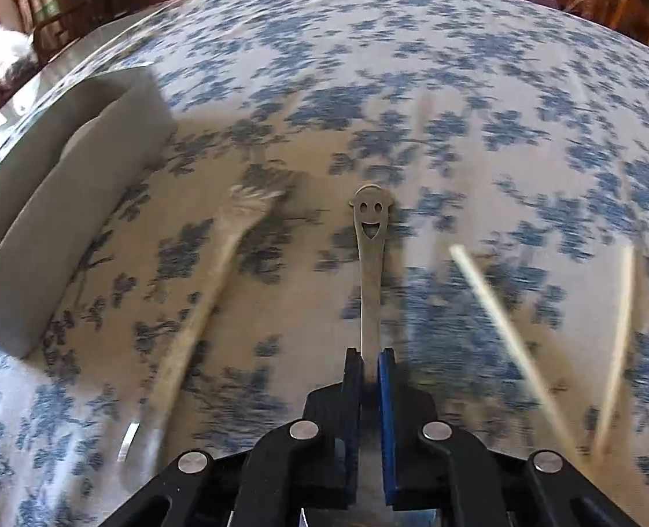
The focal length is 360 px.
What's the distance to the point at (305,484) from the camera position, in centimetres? ~6.6 centimetres
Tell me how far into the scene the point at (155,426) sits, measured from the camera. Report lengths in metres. ~0.124 metres
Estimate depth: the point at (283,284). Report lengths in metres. ~0.153 metres
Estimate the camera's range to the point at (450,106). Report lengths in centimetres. ~21.4 centimetres
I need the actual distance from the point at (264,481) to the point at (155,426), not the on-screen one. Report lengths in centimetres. ~8.8 centimetres
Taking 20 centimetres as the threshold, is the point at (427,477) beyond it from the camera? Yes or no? No
